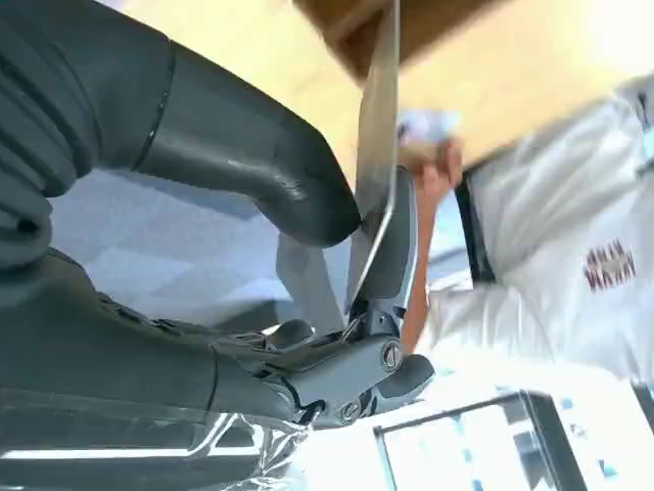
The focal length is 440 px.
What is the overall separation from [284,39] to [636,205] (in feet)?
2.019

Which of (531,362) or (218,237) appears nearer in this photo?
(531,362)

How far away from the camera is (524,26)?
16.09 inches

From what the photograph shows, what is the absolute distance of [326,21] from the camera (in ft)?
0.745

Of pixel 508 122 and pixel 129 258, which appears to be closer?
pixel 508 122

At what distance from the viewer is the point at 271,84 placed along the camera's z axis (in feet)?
1.341

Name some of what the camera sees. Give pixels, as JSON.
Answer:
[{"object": "card", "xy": [376, 164]}]

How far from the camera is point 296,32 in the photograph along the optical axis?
36.1 centimetres

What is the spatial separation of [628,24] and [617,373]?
1.604 feet

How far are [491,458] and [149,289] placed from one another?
290.3 centimetres

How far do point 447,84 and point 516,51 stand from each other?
0.250 ft

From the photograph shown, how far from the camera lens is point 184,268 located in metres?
2.884

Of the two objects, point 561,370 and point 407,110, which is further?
point 561,370

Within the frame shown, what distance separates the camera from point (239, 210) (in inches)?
91.90

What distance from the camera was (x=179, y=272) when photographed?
9.644ft

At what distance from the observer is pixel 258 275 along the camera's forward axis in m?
3.314

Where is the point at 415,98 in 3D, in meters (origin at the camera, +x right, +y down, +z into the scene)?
(0.098, -0.161, 0.481)

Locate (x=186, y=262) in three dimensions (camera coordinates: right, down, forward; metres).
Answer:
(-0.864, 0.104, 2.804)
